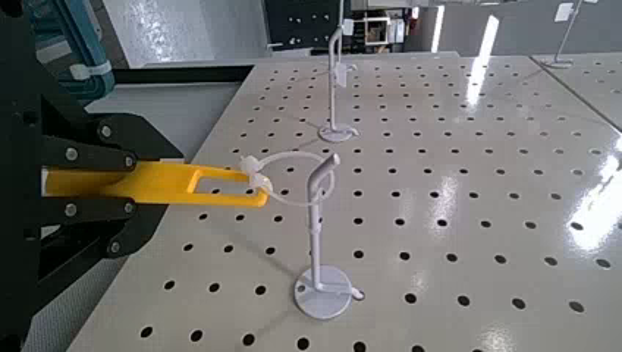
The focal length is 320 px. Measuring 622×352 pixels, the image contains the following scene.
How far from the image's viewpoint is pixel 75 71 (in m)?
0.18

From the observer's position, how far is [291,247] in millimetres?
212

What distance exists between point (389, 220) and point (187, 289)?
0.457 feet

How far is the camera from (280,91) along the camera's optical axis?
1.330 feet

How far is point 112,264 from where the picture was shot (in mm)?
245

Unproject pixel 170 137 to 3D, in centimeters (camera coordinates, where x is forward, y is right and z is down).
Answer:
(39.2, -17.5, -5.1)

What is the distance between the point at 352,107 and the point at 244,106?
0.13 metres

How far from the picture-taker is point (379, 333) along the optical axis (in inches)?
6.47

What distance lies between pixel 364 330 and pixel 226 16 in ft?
11.23

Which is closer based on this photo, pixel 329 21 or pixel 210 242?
pixel 210 242

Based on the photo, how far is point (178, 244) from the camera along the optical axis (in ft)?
0.72

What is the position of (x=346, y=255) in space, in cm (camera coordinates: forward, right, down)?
(20.4, 2.2, 5.0)

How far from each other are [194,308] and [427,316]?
0.13 meters

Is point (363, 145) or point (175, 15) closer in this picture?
point (363, 145)

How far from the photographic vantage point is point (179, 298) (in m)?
0.19

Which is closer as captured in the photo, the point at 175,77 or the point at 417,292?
the point at 417,292

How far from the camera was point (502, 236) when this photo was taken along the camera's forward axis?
0.21 metres

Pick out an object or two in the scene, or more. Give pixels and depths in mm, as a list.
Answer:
- white metal peg (314,235): 145 mm
